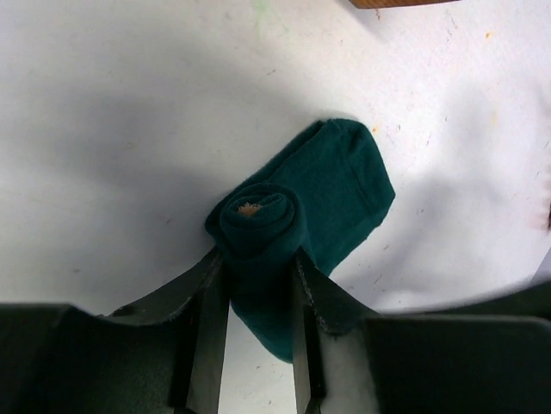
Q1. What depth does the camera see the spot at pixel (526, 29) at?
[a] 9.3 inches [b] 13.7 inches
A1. [a]

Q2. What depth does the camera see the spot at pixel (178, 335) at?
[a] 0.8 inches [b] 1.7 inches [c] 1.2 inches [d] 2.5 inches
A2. [d]

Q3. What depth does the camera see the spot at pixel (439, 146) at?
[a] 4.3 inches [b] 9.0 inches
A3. [b]

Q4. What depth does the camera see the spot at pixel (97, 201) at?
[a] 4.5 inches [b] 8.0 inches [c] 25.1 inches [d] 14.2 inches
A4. [a]

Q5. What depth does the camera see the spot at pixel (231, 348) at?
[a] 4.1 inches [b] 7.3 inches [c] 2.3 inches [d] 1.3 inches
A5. [b]

